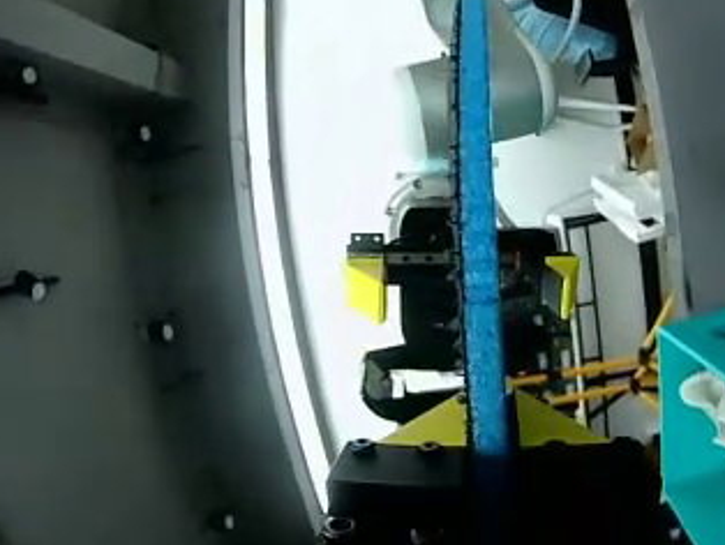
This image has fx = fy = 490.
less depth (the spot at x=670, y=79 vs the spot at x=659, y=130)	The spot at x=670, y=79.
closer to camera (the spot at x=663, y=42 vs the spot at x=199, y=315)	The spot at x=663, y=42.
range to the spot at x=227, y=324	3.3 m.
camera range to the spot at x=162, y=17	3.1 m.
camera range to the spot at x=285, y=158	3.4 m.
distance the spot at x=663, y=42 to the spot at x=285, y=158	2.9 m.
